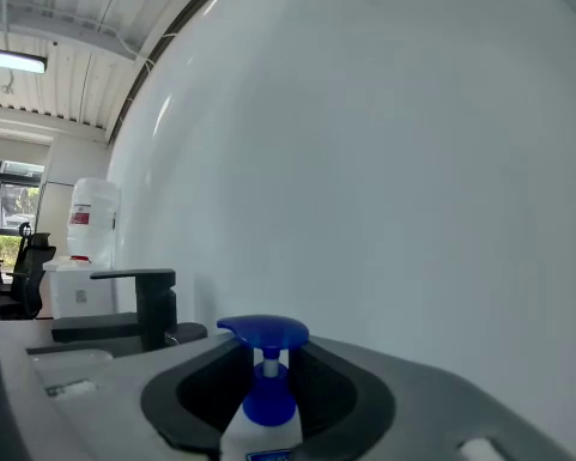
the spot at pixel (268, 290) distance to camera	16.1 cm.
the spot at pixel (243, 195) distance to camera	19.3 cm.
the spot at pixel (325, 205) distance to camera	14.1 cm.
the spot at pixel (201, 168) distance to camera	25.2 cm.
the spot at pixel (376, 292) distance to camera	11.2 cm.
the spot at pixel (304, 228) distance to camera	14.8 cm.
